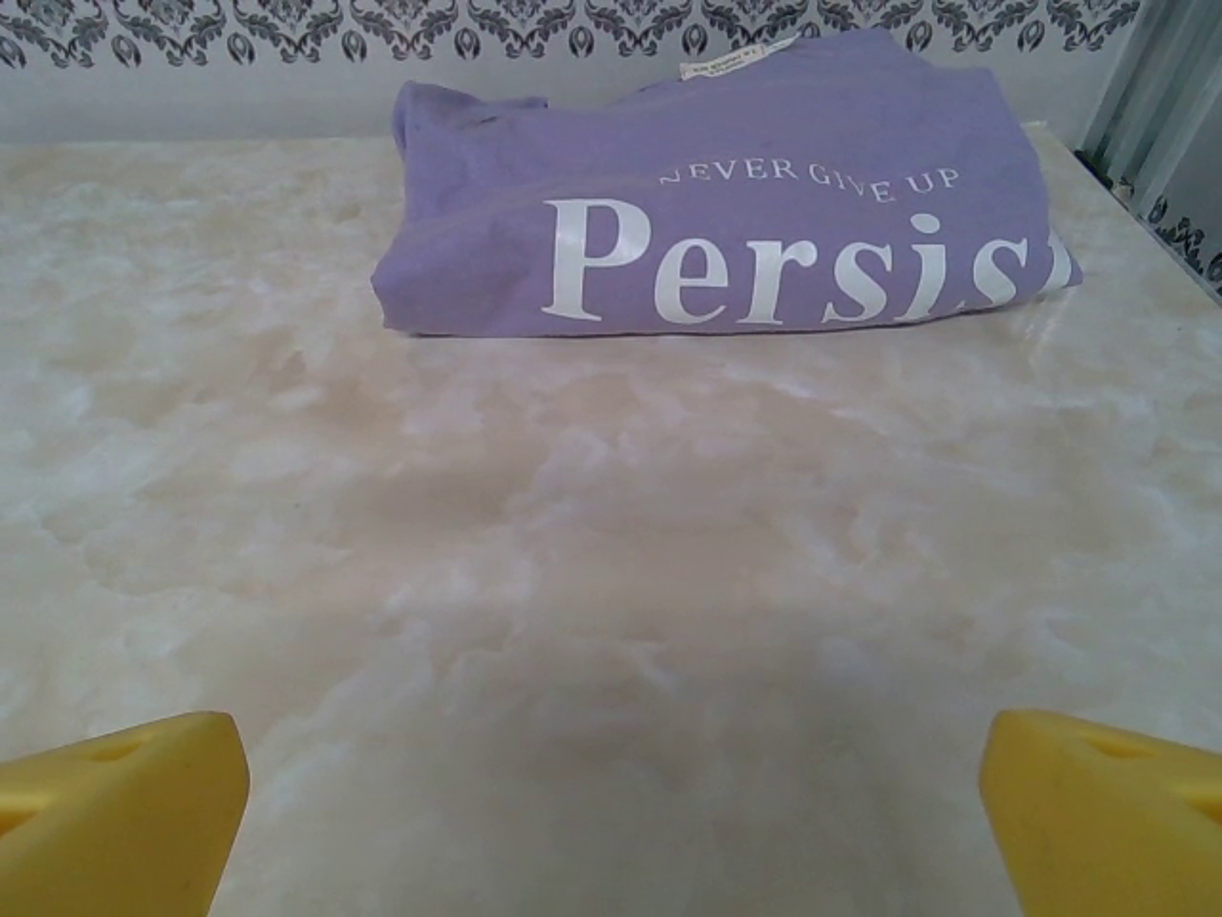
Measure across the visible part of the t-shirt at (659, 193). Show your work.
True size ≈ 23.8 cm
Endpoints: (406, 213), (1038, 164)
Size in the image = √((1038 − 406)² + (213 − 164)²) = 634 px
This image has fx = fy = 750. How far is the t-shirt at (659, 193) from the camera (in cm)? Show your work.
Distance from the camera = focal length × true size ÷ size in the image = 750 × 23.8 ÷ 634 = 28.2 cm
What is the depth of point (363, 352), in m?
0.282
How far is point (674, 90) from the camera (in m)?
0.327
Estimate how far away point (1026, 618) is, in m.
0.203
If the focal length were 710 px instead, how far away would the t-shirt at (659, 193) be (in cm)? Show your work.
Distance from the camera = focal length × true size ÷ size in the image = 710 × 23.8 ÷ 634 = 26.7 cm
